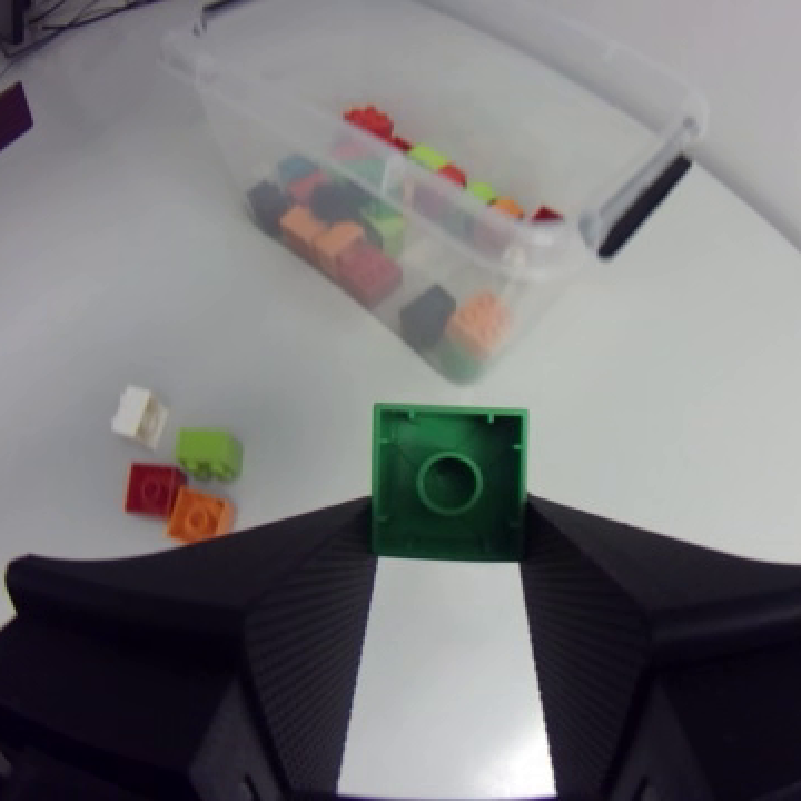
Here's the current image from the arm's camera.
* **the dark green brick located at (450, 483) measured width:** 3.0 centimetres
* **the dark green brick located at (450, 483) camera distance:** 10.0 centimetres
